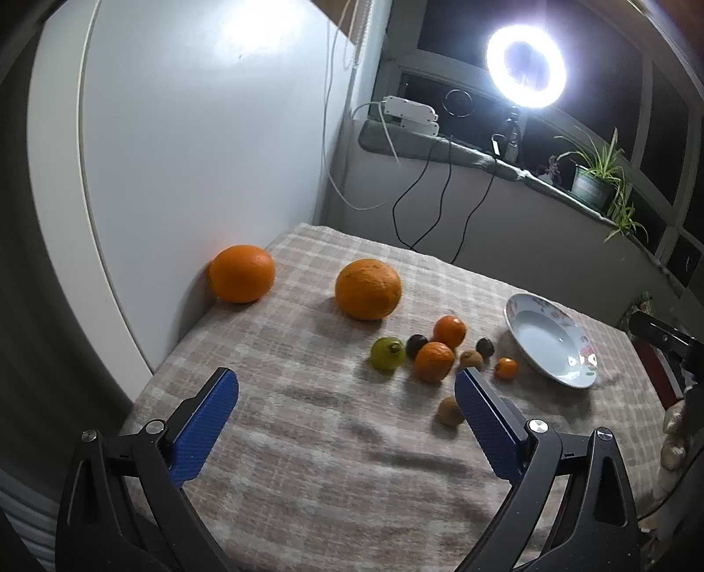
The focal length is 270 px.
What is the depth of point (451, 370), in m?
0.260
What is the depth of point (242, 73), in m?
0.191
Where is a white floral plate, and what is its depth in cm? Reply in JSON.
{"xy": [553, 342], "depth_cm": 31.4}
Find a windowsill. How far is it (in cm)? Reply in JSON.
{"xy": [412, 145], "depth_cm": 57.3}
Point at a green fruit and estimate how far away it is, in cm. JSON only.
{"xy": [387, 356], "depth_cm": 23.8}
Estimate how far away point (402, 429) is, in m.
0.197
